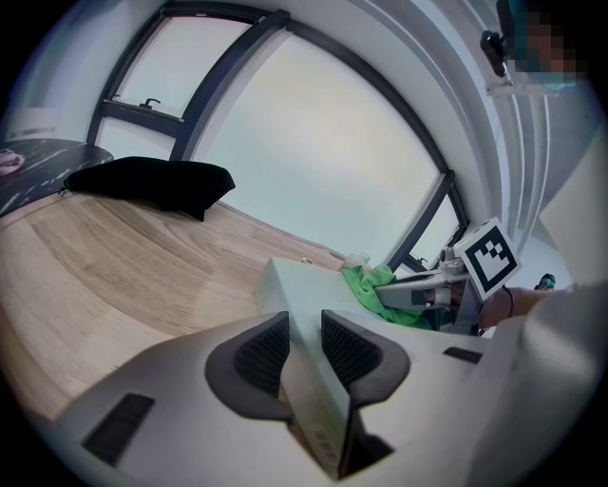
(1) camera to the surface at column 385, row 169 distance pls
Solution: approximately 79.3 centimetres
(2) From where this photo was taken, how far away is the surface at column 294, row 171?
Solution: approximately 72.6 centimetres
(3) Is the surface at column 393, row 186 more in the foreground than the thin board at pixel column 305, row 285? Write 1 for yes and 0 for no.
Solution: 0
(4) Taking depth into account, what's the distance between the surface at column 347, row 285 and the thin board at pixel column 305, row 285?
Solution: approximately 7.9 centimetres
(5) Which is the closer of the two, the surface at column 228, row 245 or the surface at column 244, row 168?
Solution: the surface at column 228, row 245
(6) From this vantage point, how far off is the surface at column 226, row 274?
Solution: approximately 17.4 centimetres
(7) How far away from the viewer does the surface at column 347, row 285 sit?
Solution: approximately 19.9 centimetres
